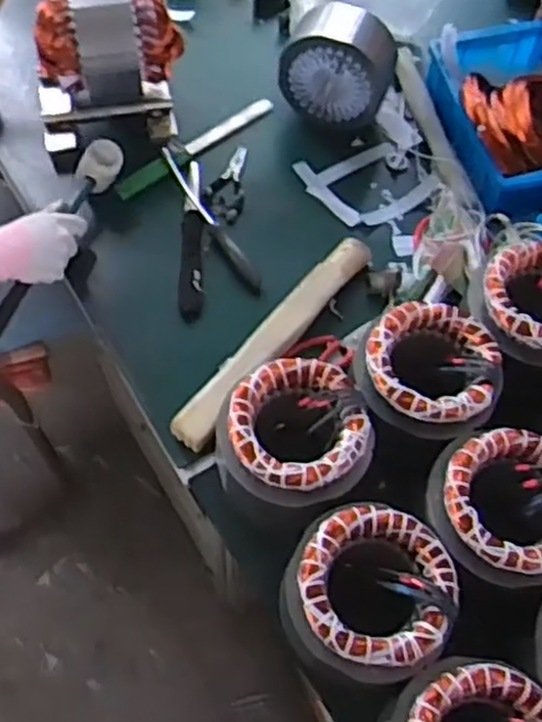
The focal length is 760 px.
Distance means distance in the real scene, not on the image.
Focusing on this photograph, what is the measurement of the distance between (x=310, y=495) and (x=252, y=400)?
0.350ft

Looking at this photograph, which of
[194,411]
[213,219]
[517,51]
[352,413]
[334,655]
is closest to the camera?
[334,655]

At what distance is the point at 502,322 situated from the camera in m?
0.80

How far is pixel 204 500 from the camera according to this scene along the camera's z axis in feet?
2.74

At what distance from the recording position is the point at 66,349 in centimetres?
166.0

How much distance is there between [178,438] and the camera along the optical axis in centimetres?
84.1

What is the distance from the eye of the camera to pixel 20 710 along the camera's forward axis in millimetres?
1427

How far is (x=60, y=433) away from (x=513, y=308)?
47.29 inches

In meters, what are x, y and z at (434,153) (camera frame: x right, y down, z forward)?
(0.237, -0.301, 1.102)

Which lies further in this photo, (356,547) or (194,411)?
(194,411)

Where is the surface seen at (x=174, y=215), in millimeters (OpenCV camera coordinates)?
(-130, -196, 1015)

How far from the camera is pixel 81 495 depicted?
1608mm

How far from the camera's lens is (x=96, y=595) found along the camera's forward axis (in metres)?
1.49

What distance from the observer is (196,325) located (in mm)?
943

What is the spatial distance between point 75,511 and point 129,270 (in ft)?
2.55

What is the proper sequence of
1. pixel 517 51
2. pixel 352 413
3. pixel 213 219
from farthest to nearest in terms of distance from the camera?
pixel 517 51 → pixel 213 219 → pixel 352 413

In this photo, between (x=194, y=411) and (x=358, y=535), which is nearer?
(x=358, y=535)

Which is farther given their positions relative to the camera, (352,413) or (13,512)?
(13,512)

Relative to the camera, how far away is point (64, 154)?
1.05m

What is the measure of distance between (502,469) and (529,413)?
95mm

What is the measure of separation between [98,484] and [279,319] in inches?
32.98

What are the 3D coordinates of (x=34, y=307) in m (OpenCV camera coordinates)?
(-0.389, -0.089, 1.244)

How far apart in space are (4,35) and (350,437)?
89.1cm
